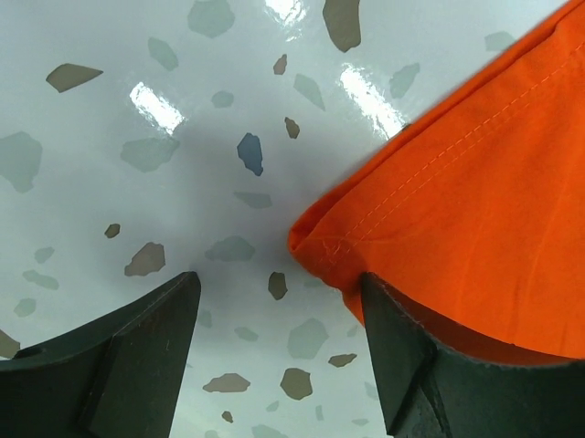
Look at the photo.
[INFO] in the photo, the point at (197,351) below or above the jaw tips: below
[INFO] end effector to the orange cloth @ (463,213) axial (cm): 1.9
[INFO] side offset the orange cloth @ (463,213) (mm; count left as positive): -77
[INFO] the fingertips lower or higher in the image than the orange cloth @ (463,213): lower
